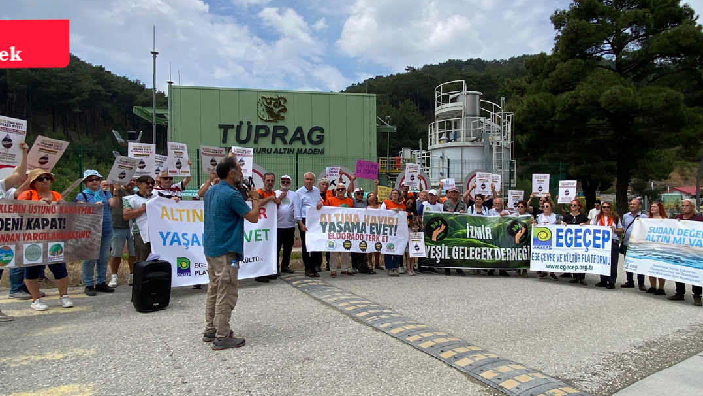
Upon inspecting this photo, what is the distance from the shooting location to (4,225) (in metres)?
6.16

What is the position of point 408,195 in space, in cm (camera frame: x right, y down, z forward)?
(119, -5, 1015)

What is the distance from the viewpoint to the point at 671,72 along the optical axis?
23.3 metres

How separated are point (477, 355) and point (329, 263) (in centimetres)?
500

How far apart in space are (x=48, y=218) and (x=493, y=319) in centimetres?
633

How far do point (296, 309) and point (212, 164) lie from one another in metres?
4.70

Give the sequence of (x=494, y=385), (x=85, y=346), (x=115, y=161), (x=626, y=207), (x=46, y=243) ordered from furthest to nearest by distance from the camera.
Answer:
(x=626, y=207), (x=115, y=161), (x=46, y=243), (x=85, y=346), (x=494, y=385)

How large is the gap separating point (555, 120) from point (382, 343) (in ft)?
71.1

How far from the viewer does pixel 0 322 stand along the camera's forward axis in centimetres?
591

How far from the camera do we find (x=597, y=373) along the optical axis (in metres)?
4.63

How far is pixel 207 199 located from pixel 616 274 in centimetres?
748

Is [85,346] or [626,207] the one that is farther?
[626,207]

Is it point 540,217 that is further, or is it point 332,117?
point 332,117

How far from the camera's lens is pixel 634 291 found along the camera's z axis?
29.1ft

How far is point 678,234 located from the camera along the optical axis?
8.24 metres

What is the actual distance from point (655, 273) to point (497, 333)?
4384mm

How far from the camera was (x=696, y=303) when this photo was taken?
7840mm

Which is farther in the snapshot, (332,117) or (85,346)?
(332,117)

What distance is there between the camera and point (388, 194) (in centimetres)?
1367

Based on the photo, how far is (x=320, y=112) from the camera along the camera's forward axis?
27786 mm

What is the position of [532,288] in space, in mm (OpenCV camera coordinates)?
(3252, 1625, 8738)

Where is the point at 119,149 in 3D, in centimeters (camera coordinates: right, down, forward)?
(-2768, -572, 5683)

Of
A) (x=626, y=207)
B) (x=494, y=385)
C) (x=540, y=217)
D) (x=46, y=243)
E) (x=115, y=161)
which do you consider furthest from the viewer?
(x=626, y=207)
